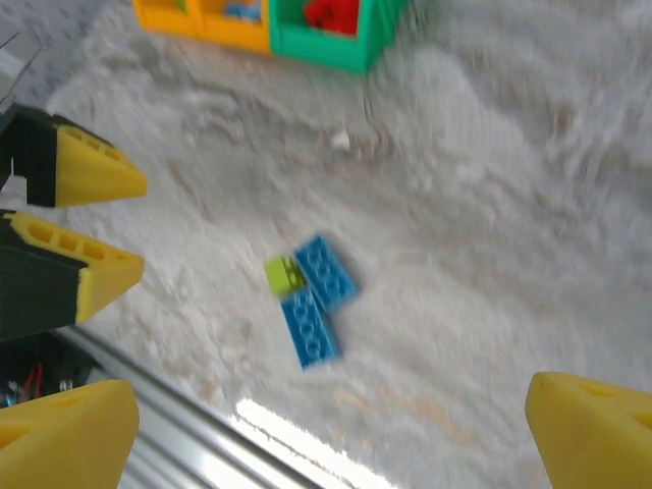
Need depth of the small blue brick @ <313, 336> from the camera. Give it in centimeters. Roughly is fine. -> around 34 centimeters
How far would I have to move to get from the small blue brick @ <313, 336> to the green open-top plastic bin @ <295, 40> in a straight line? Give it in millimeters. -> around 305 millimeters
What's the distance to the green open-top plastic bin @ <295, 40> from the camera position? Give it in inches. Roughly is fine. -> around 16 inches
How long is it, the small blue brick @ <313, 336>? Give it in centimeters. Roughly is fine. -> around 6 centimeters
